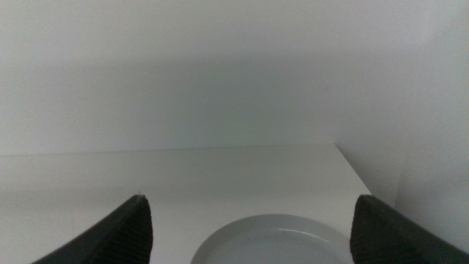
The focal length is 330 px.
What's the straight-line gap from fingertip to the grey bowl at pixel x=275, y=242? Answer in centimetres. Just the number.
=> 29.4
